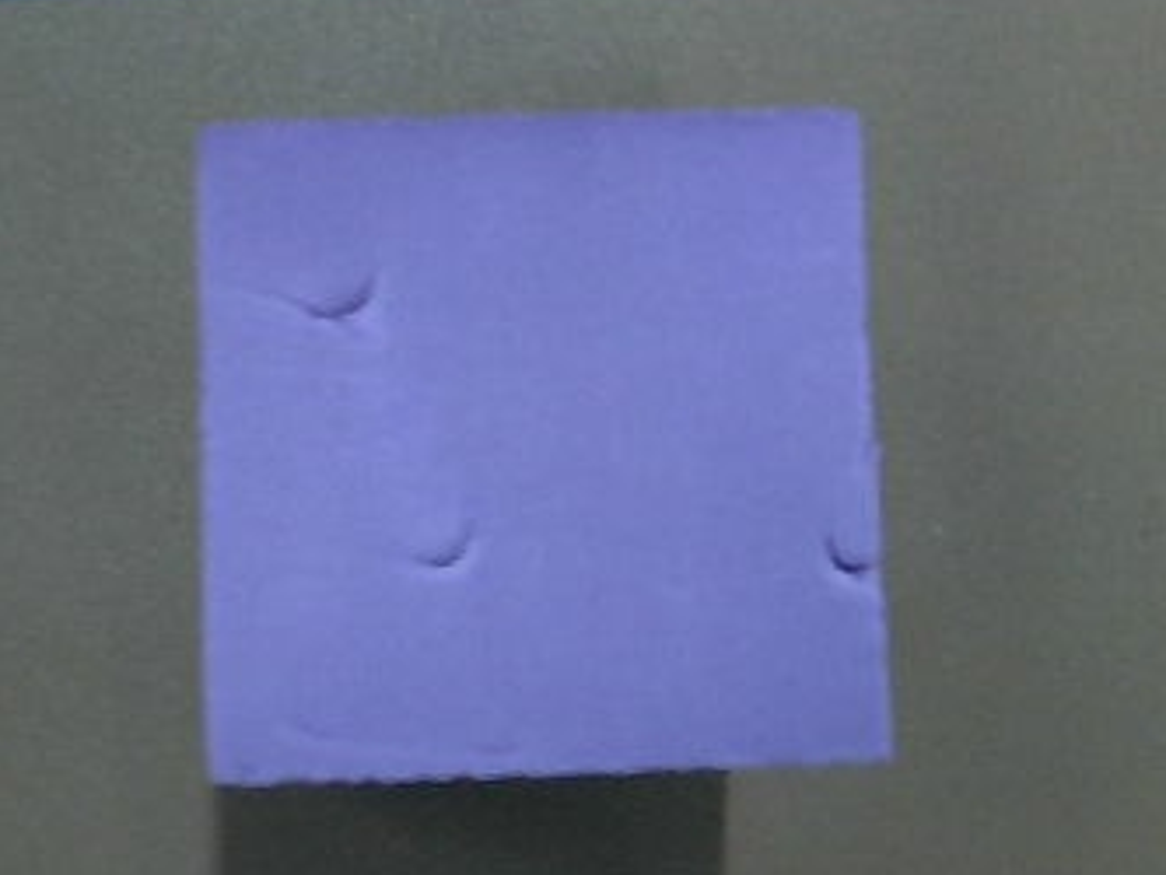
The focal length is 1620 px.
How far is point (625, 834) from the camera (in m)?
0.203
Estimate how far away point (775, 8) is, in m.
0.209
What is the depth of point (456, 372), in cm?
14.5
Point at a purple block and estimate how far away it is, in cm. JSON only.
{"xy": [544, 519], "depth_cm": 14.4}
